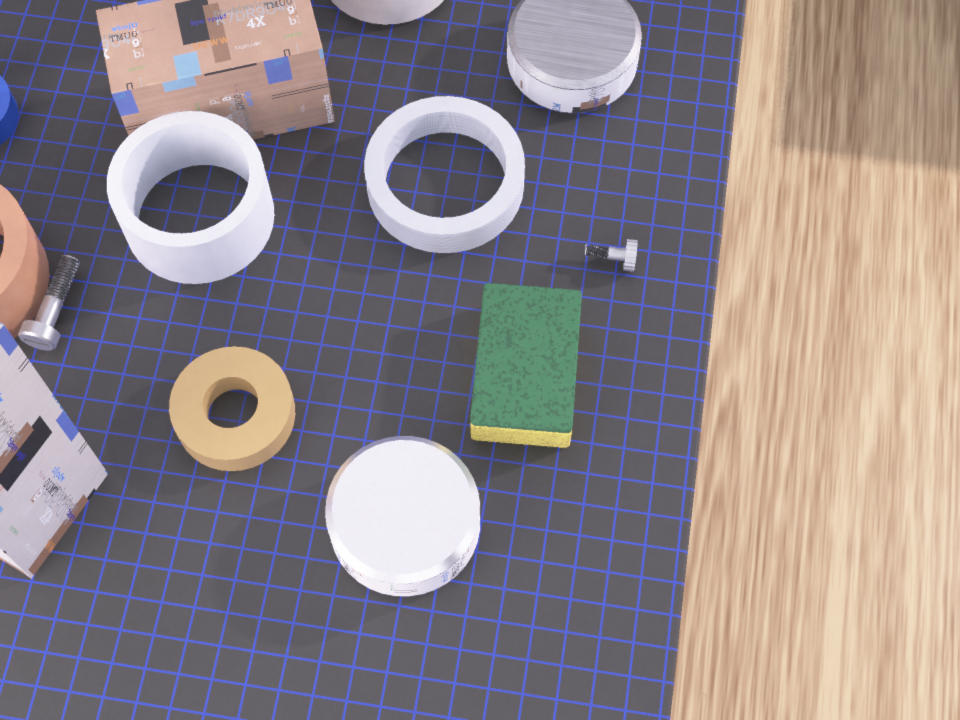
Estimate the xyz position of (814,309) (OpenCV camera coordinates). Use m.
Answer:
(0.383, -0.058, 1.692)

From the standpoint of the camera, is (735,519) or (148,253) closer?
(148,253)

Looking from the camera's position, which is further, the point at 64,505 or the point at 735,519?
the point at 735,519

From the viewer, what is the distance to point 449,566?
798 mm

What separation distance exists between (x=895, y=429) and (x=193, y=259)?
99.5cm

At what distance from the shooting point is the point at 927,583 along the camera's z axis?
5.125 feet

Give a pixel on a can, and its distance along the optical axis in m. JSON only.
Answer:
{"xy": [403, 515], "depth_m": 0.806}

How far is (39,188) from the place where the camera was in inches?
36.60

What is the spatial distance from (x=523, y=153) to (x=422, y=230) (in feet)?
0.268

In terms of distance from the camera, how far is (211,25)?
0.882 metres

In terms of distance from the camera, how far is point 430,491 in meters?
0.811

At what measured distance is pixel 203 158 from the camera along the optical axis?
0.929 metres

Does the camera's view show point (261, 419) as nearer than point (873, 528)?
Yes

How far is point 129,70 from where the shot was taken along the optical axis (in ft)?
2.850

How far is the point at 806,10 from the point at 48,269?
123.2 centimetres

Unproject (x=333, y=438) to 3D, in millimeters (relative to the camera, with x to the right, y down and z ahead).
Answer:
(-85, 46, 861)

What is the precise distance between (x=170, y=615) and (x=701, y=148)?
435 mm

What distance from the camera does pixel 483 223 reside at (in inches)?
35.09
